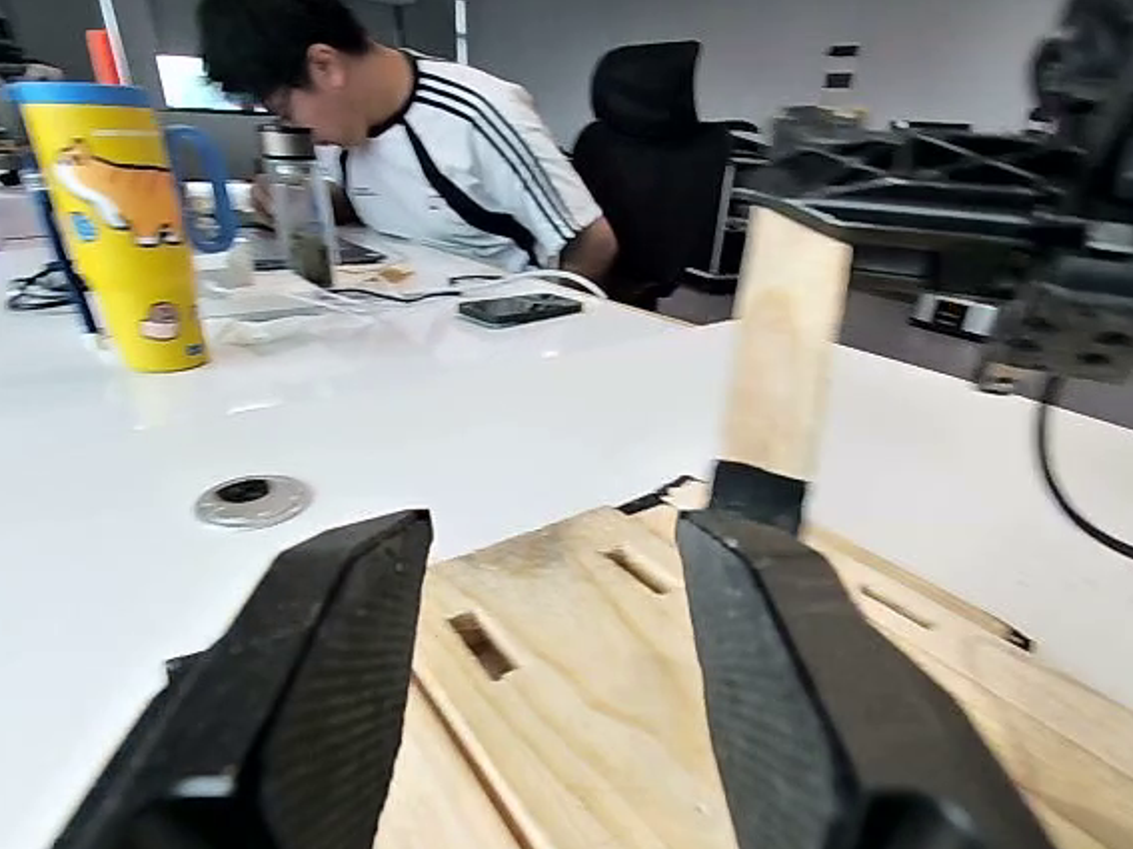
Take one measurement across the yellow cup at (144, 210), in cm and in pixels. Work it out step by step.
Physical size ≈ 13.8 cm
Opposite edges: (64, 241), (225, 181)
Size in pixels = √((225 − 64)² + (241 − 181)²) = 172 px
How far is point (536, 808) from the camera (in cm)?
16.9
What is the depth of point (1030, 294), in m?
0.140
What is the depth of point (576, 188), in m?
1.098
